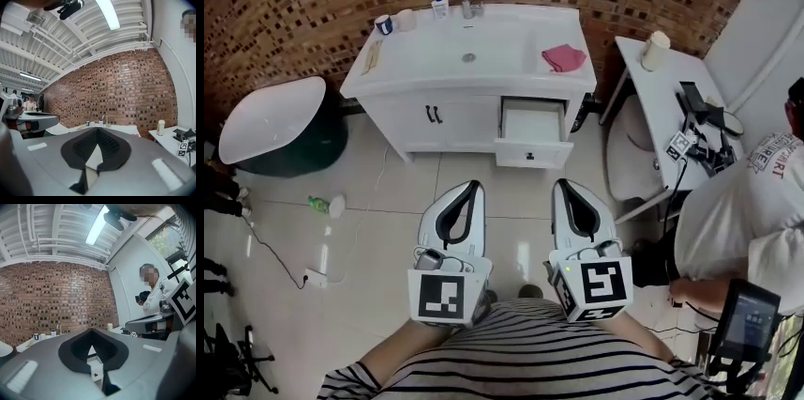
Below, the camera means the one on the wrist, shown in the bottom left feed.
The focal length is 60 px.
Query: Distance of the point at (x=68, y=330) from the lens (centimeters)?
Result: 87.3
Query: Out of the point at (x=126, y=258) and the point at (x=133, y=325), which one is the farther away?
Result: point at (x=126, y=258)
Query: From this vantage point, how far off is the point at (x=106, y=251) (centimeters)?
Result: 129.3
